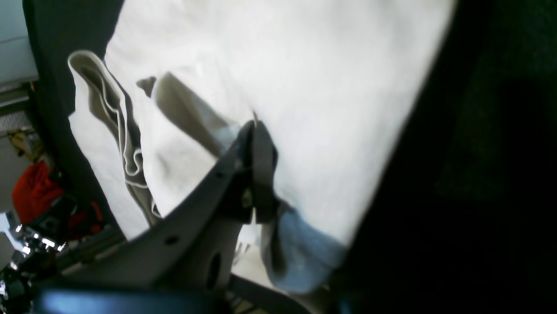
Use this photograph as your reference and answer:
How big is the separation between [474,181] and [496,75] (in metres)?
0.03

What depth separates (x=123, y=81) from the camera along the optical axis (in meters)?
0.20

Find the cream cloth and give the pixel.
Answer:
(304, 87)

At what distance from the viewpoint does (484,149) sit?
0.07 m

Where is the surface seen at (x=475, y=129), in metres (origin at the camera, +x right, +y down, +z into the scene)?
(0.058, -0.008, 0.070)

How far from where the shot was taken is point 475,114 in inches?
2.70

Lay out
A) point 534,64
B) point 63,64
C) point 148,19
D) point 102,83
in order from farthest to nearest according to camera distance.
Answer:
point 63,64 → point 102,83 → point 148,19 → point 534,64

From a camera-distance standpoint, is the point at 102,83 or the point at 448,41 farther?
the point at 102,83

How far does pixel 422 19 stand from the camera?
0.207 ft

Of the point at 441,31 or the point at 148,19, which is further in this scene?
the point at 148,19

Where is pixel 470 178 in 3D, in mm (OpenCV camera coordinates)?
(60, 7, 75)

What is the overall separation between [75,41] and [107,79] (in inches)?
4.07

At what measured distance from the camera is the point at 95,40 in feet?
0.70

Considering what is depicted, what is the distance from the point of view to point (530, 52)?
0.06 meters

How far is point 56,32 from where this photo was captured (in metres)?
0.30

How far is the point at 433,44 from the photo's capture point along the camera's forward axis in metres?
0.06

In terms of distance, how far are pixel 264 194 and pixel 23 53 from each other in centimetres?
74.4
